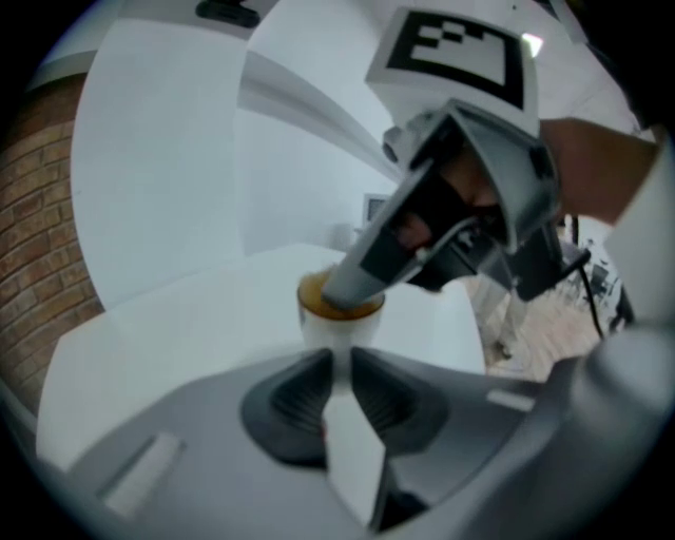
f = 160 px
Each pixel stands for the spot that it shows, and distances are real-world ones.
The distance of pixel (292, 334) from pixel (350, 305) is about 14 centimetres.
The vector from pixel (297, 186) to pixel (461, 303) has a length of 86 centimetres.
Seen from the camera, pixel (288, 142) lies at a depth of 64 centimetres.
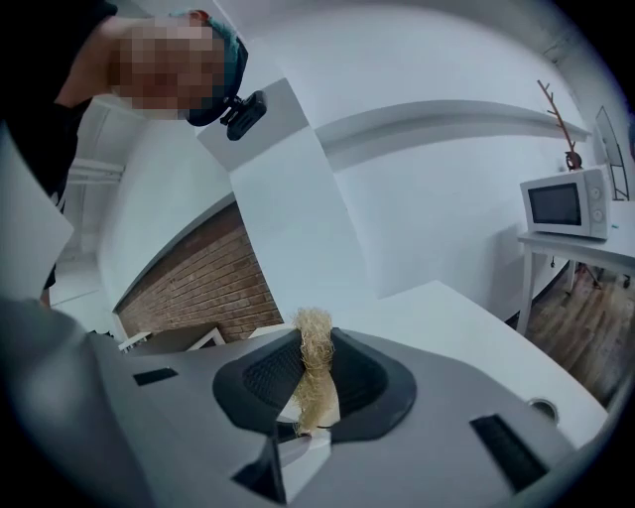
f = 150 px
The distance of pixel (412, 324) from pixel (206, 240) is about 114 centimetres.
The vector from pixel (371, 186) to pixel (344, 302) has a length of 52 centimetres.
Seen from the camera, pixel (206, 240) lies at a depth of 85 centimetres.
